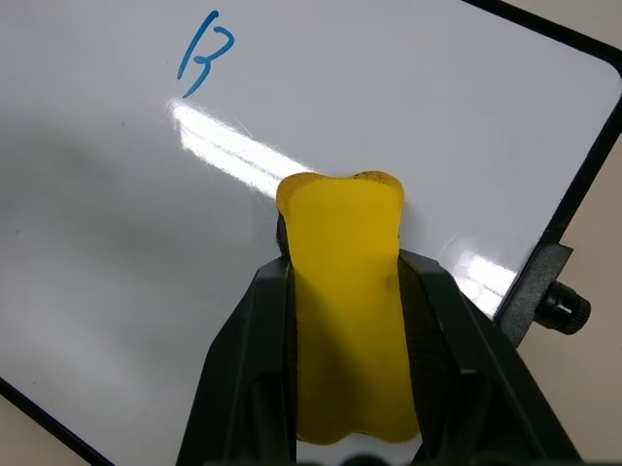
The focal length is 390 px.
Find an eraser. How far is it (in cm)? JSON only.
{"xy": [345, 311], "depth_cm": 9.3}
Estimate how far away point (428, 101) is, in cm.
12.2
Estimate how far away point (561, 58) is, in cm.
11.6
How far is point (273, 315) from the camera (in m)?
0.072
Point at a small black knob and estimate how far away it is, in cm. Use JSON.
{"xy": [564, 309], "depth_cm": 10.4}
